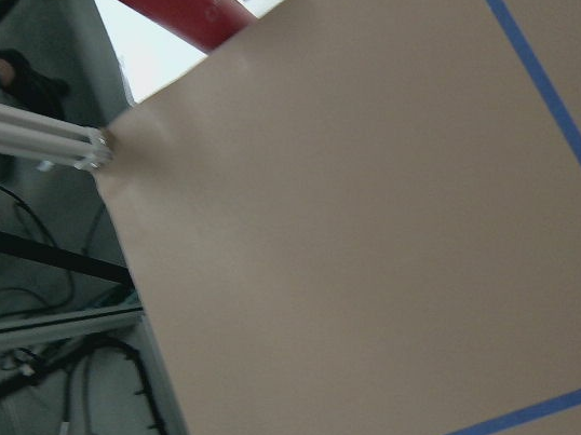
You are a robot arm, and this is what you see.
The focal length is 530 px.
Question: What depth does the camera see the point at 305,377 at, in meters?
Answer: 0.390 meters

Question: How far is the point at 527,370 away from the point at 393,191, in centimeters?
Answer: 15.2 centimeters

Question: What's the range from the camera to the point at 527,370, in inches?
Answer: 12.9 inches

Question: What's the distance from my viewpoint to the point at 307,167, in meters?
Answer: 0.411 meters

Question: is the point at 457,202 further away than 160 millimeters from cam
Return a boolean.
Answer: true

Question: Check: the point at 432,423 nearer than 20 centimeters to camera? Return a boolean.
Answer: false

